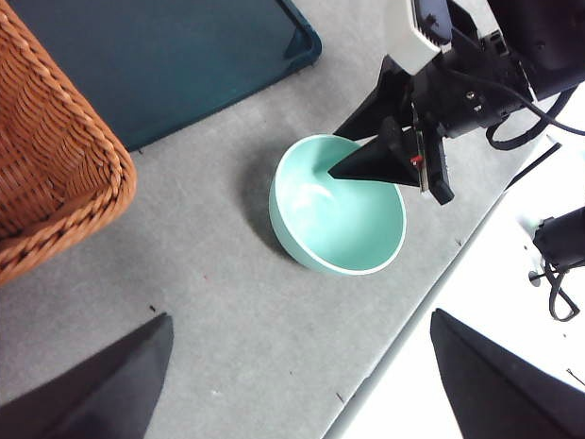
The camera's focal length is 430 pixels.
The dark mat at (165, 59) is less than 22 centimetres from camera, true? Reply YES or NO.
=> NO
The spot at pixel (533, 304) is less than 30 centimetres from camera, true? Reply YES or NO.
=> NO
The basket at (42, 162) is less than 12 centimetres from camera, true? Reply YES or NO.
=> NO
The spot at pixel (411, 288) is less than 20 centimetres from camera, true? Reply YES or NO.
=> NO
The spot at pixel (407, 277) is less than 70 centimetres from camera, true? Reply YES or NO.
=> YES
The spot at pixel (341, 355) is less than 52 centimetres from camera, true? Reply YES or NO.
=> YES
